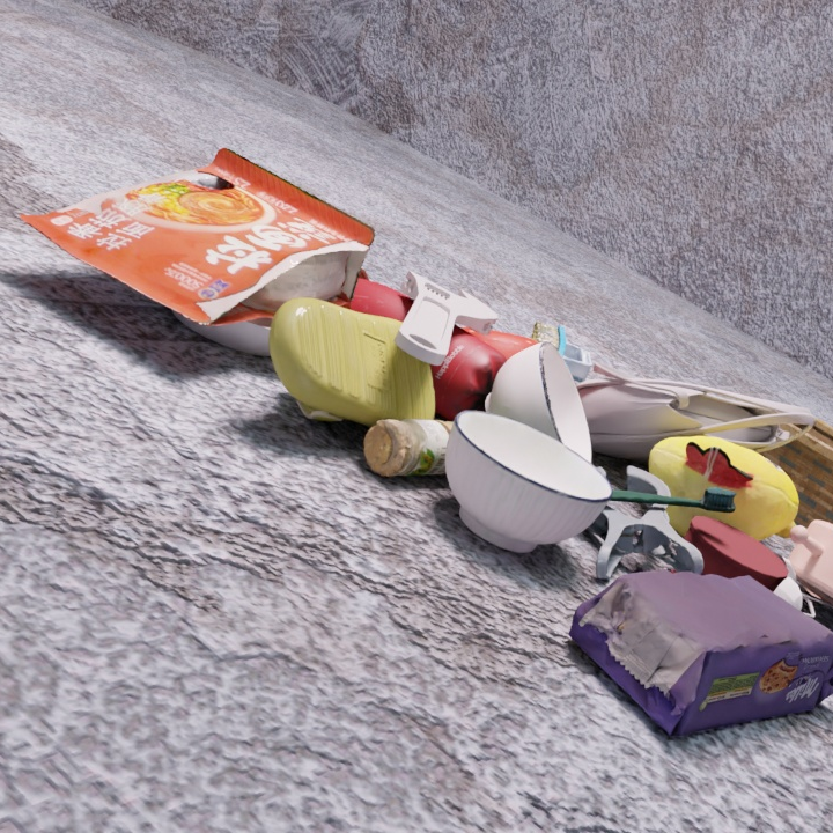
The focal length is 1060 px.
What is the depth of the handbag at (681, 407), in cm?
100.7
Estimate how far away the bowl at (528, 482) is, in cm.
72.2
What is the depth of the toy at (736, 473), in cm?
93.6
